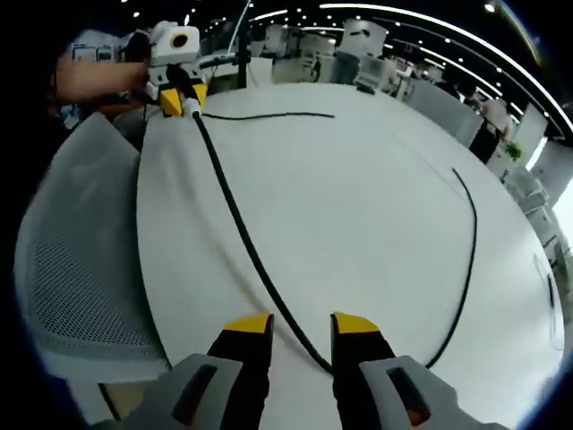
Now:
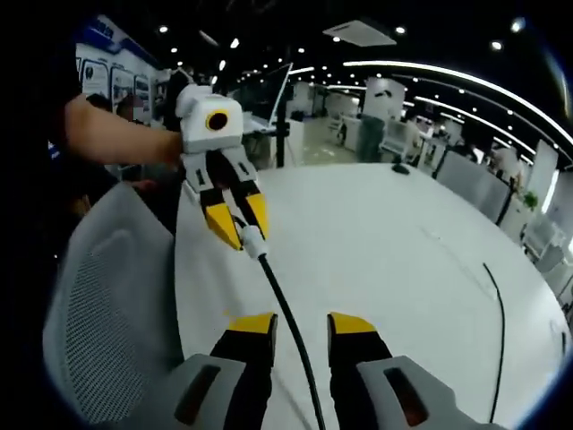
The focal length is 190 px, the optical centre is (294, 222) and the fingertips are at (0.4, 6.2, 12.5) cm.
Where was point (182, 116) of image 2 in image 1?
[153, 42]
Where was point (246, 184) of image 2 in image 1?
[194, 80]
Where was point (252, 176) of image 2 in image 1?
[200, 76]
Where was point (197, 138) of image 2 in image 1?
[162, 54]
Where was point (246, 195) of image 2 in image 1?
[193, 84]
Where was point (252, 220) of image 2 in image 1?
[193, 97]
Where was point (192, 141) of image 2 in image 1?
[158, 57]
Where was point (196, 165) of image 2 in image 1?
[158, 72]
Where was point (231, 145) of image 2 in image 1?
[188, 61]
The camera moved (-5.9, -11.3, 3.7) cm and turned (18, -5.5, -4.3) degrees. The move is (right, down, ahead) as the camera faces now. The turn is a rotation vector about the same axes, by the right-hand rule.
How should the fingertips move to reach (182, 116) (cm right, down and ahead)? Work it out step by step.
Match in image 1: (153, 42)
Lens distortion: too large to triangulate
Depth by eye ≈ 16.8 cm
Right of the camera ≈ -13.1 cm
Down from the camera ≈ -12.5 cm
From the fingertips = (right, down, depth) - fingertips = (-13.1, -12.5, 16.8) - (0.4, 6.2, 12.5) = (-13.5, -18.7, 4.3) cm
Is that point where the fingertips would close? no
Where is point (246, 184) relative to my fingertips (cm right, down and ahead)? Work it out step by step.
Match in image 1: (194, 80)
Lens distortion: too large to triangulate
Depth by eye ≈ 20.6 cm
Right of the camera ≈ -5.4 cm
Down from the camera ≈ -4.2 cm
From the fingertips = (right, down, depth) - fingertips = (-5.4, -4.2, 20.6) - (0.4, 6.2, 12.5) = (-5.8, -10.4, 8.1) cm
Is that point where the fingertips would close? no
